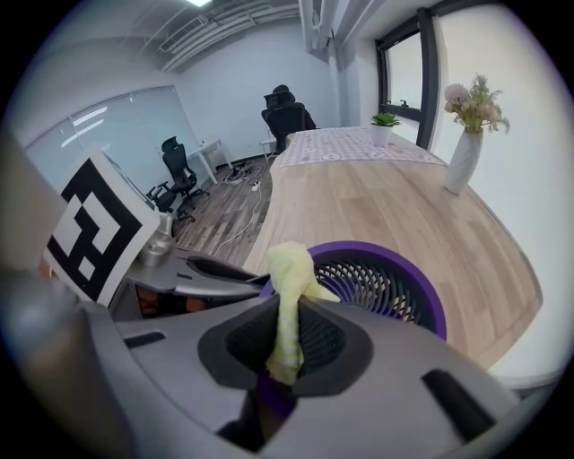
pixel column 381, row 294 to the cloth @ column 289, row 286 dist (mm):
93
greater camera distance (the fan @ column 385, row 282, pixel column 315, row 231):
pixel column 315, row 231
the cloth @ column 289, row 286 z-depth (mm):
101
sensor-to-pixel column 281, row 247 distance (mm):
121
pixel column 348, row 208 distance to camera (mm):
280
